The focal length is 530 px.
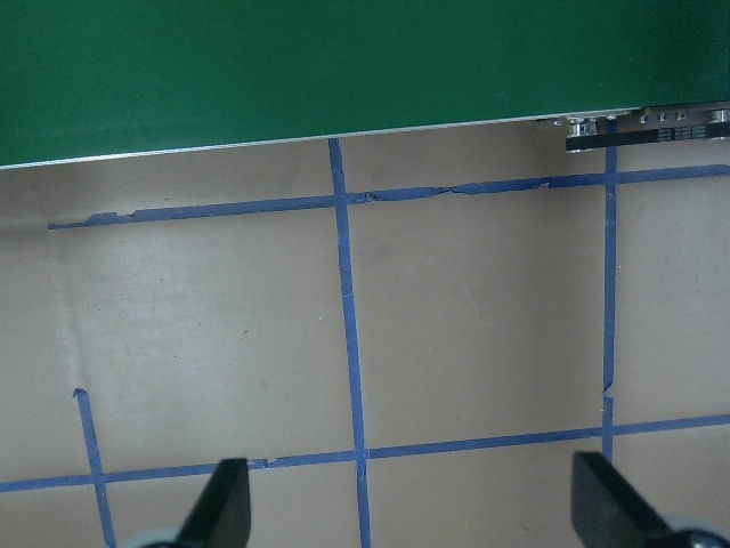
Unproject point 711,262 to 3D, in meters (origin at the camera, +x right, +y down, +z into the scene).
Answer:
(0.315, -0.011, 0.484)

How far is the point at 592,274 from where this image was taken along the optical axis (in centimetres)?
48.1

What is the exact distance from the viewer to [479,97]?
37.6 cm

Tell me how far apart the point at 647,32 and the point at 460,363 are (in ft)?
0.99

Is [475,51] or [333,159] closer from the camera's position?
[475,51]

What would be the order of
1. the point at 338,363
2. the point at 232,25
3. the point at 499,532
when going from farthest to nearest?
the point at 499,532
the point at 338,363
the point at 232,25

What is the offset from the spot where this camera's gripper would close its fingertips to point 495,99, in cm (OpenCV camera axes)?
(7.9, -18.1, 21.6)

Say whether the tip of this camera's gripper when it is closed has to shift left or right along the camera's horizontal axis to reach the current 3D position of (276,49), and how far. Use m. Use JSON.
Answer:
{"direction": "left", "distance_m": 0.074}

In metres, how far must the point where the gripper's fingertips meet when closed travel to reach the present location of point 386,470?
0.37

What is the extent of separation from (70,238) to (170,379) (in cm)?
15.0

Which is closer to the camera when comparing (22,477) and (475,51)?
(475,51)

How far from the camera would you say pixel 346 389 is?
0.49 m

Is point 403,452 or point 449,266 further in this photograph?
point 403,452

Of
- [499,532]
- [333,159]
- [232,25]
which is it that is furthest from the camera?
[499,532]

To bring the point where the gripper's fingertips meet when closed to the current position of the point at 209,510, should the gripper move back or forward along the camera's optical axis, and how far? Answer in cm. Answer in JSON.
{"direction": "back", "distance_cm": 4.3}

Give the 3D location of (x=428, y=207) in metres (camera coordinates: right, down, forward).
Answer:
(0.053, -0.058, 0.464)

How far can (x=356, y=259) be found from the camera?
47.0cm

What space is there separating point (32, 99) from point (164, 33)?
103 millimetres

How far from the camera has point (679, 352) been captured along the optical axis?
0.50m

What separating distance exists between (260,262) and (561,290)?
272 mm

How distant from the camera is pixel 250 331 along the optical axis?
1.565 ft

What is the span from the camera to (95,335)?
1.545ft

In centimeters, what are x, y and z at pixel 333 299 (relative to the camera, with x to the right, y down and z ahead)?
(-3.0, 2.3, 47.5)

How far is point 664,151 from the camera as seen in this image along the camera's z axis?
464mm

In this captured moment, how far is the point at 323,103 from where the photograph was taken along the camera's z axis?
372 mm

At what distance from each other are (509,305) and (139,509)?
0.40 m

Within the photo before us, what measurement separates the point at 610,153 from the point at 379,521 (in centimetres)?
40.4
